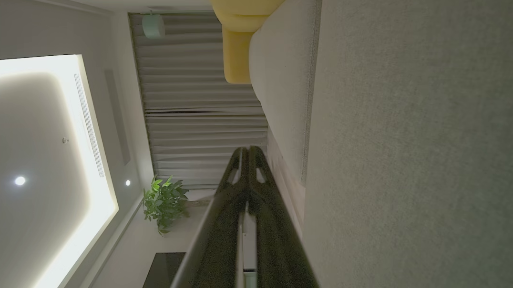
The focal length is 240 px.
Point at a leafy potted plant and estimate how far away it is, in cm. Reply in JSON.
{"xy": [164, 203], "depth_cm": 333.6}
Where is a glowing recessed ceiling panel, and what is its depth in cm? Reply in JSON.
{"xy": [12, 135], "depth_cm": 187.9}
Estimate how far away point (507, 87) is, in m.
0.11
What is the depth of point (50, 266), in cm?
221.0
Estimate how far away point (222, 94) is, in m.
3.69
